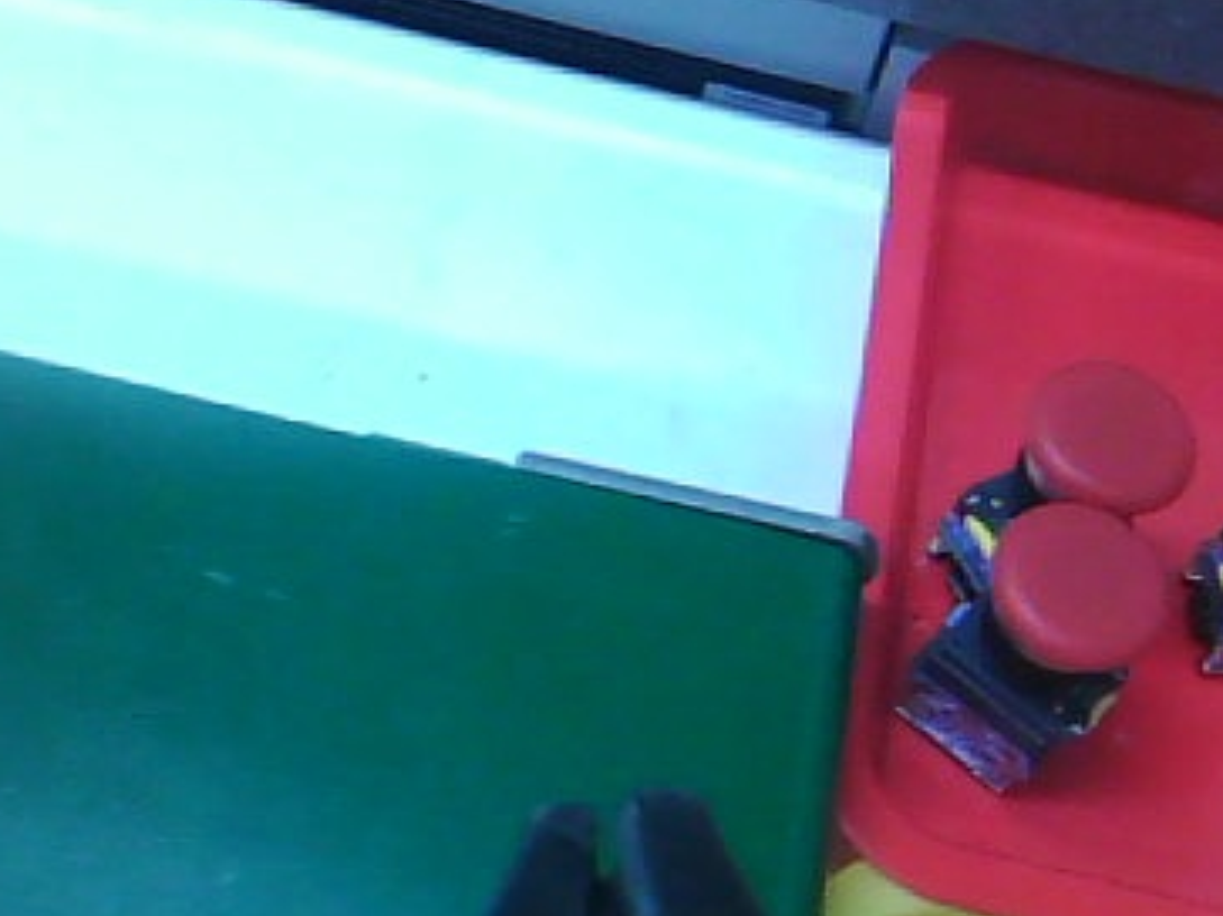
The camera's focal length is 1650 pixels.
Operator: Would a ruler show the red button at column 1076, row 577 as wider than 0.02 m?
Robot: yes
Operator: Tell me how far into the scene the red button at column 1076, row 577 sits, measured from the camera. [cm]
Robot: 34.3 cm
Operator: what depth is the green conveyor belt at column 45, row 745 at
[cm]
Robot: 31.2 cm
